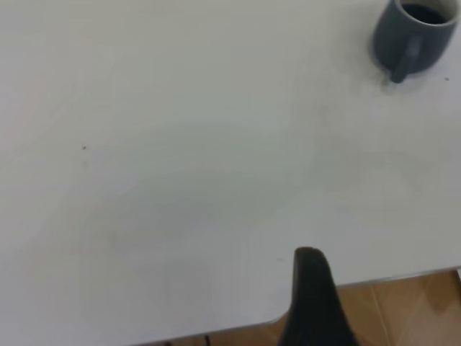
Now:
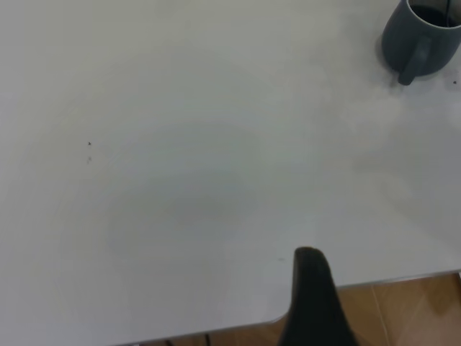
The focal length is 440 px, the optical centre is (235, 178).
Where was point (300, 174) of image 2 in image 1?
[296, 174]
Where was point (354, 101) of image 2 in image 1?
[347, 101]
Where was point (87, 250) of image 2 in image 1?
[84, 257]
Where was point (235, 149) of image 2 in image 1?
[230, 151]
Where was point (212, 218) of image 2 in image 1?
[209, 220]
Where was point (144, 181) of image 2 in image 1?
[139, 186]
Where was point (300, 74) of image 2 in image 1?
[293, 75]
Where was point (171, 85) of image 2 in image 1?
[164, 89]
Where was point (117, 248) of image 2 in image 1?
[114, 254]
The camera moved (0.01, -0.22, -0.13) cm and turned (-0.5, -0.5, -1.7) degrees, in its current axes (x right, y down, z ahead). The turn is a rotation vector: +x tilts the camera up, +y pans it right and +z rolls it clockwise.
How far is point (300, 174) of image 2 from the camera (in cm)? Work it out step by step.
Match in image 1: (296, 174)
Lens distortion: small
Without the rotation = (296, 174) rotated by (0.5, 0.5, 1.7) degrees = (300, 172)
Parallax in y = 172 - 174 = -2 px, too small to triangulate
Estimated depth ≈ 52.2 cm
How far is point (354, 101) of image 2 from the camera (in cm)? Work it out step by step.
Match in image 1: (347, 101)
Lens distortion: small
Without the rotation = (347, 101) rotated by (0.5, 0.5, 1.7) degrees = (354, 100)
Parallax in y = 100 - 101 = -1 px, too small to triangulate
Estimated depth ≈ 56.8 cm
